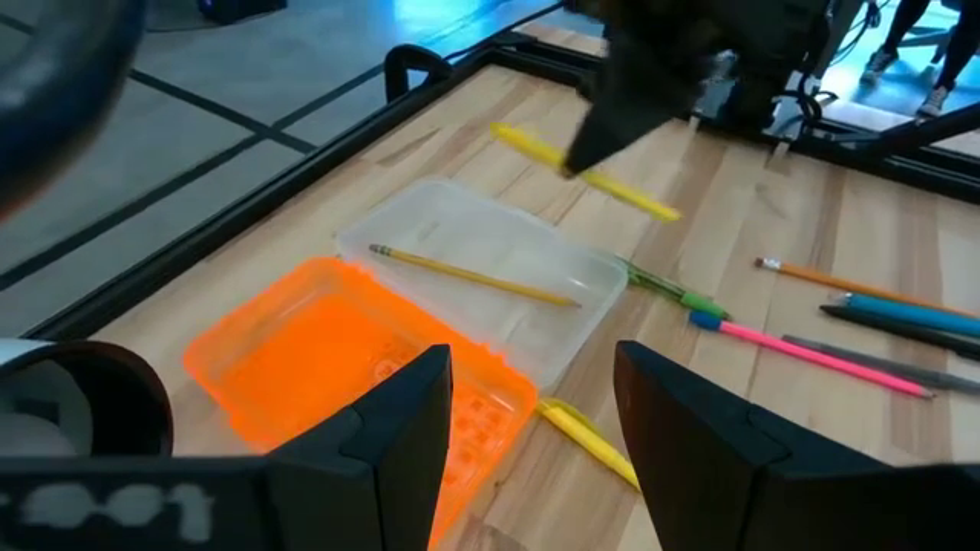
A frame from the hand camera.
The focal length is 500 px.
Prompt: With a horizontal ruler's zero at the left edge of the photo, which has the larger reading, the orange lid near (314, 342) or the pink pencil near (702, 320)?
Response: The pink pencil

Prompt: Scanning the gripper right-to-left across the camera view, does it line up with the pink pencil near (702, 320) after or before crossing where it is now?
Response: Before

Prompt: If I drag the yellow pen near (556, 410) straight away from the orange lid near (314, 342), which way does it move in the image, right or left?
Response: Right

Prompt: If this shot were displayed unmirrored, unlike a selfie preview, is the yellow pen near (556, 410) on the left or right of the yellow pencil near (386, 251)?
Response: Right

